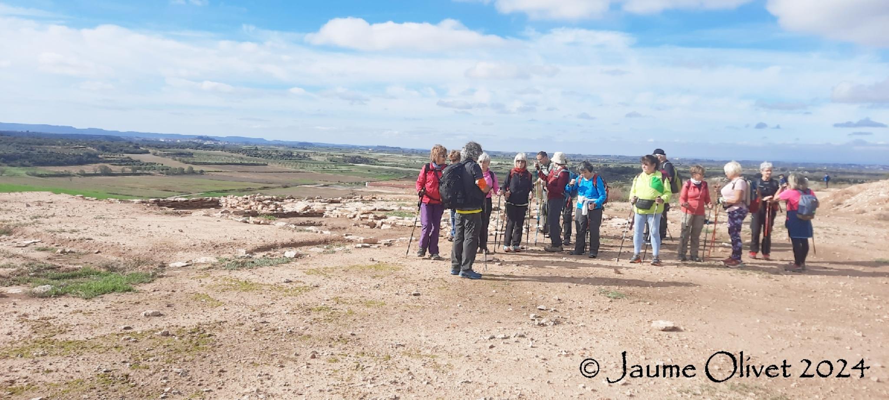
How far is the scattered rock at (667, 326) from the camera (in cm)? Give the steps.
Edges: (650, 325), (681, 328)
Real size ≈ 36.2 cm
Apparent size = √((681 - 650)² + (328 - 325)²) = 31 px
Focal length ≈ 520 px
Distance from the camera = focal length · real size / apparent size = 520 · 36.2 / 31 = 607.2 cm
